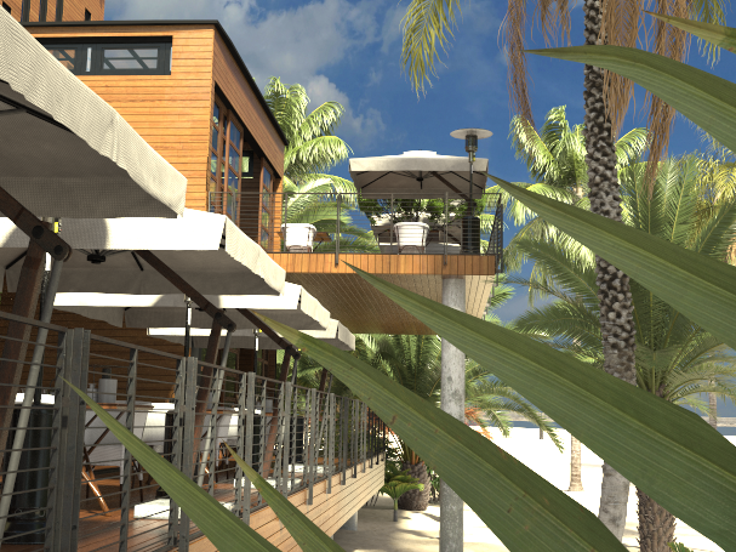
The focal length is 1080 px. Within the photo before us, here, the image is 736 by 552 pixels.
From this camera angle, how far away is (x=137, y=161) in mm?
4549

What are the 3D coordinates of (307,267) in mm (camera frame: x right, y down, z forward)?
(-969, -137, 17128)

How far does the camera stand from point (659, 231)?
15.1 m

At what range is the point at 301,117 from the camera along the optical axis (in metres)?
43.0

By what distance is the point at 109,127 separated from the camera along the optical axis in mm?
4179

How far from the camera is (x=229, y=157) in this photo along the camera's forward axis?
19499mm

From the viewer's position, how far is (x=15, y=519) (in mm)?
5602

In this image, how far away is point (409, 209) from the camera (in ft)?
76.4

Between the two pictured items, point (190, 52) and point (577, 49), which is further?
point (190, 52)

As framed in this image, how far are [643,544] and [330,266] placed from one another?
6.19 metres

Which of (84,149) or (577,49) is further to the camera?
(84,149)

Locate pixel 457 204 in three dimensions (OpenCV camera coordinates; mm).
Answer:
(1929, -1544, 23213)

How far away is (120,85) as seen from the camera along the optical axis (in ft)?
57.5

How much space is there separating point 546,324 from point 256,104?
32.5 feet

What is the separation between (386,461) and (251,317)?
21.0 metres

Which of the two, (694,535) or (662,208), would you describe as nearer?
(662,208)

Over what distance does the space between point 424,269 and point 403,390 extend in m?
16.8

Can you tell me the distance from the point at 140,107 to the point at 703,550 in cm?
1592

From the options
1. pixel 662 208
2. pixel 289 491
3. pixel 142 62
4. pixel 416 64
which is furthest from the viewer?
pixel 142 62

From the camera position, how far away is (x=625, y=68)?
0.22 m

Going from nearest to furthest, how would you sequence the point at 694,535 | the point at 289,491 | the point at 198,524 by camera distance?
the point at 198,524 < the point at 289,491 < the point at 694,535

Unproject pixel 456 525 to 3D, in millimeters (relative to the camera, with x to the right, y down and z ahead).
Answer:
(1370, 3876, 16865)

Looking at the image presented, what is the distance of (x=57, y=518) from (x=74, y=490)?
116 mm
